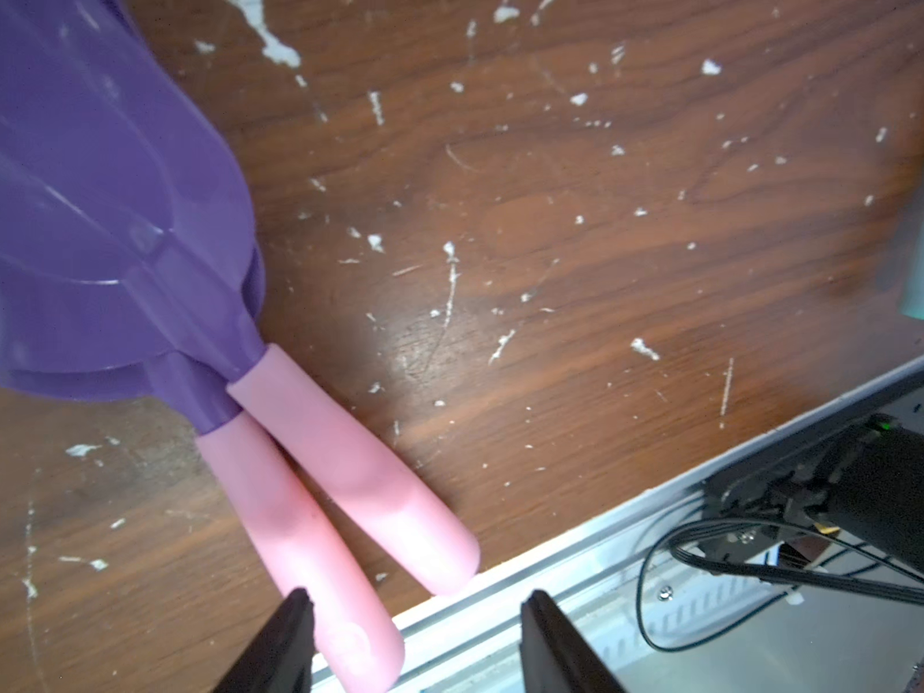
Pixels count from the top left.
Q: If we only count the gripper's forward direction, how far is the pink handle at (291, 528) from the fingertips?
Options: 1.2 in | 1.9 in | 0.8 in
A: 0.8 in
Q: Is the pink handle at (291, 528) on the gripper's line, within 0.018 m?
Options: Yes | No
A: No
